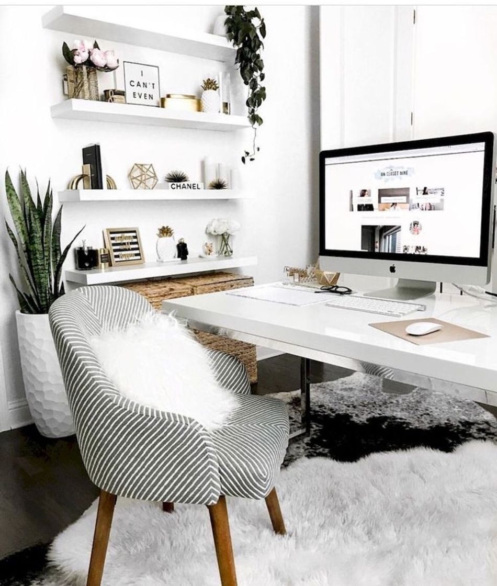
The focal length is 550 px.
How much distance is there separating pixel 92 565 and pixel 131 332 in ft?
1.92

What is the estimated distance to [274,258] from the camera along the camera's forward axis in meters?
3.82

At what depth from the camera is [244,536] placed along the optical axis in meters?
1.64

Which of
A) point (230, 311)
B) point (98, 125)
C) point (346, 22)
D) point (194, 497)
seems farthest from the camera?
point (346, 22)

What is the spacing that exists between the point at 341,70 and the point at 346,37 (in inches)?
7.7

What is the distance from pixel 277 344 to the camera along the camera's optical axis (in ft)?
5.16

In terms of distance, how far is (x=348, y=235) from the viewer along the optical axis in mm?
2080

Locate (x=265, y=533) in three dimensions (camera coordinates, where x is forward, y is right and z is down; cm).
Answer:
(165, 5, 72)

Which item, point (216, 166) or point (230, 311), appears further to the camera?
point (216, 166)

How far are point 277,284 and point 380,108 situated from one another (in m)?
1.81

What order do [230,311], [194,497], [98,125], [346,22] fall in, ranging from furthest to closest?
[346,22] → [98,125] → [230,311] → [194,497]

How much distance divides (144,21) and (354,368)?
2217 millimetres

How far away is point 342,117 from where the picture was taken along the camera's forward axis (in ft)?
11.9

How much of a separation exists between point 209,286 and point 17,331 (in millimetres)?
992

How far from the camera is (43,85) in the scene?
2693 millimetres

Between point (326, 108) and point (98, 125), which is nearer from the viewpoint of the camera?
point (98, 125)

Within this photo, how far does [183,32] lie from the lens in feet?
9.55

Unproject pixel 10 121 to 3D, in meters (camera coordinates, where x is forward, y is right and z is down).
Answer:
(2.62, -1.13, -0.81)

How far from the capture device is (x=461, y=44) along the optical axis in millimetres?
3111

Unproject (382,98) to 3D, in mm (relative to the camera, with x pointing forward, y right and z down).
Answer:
(3480, 846, -1225)

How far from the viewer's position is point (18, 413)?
2727 millimetres

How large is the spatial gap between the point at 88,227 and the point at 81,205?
12 cm

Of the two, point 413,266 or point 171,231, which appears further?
point 171,231
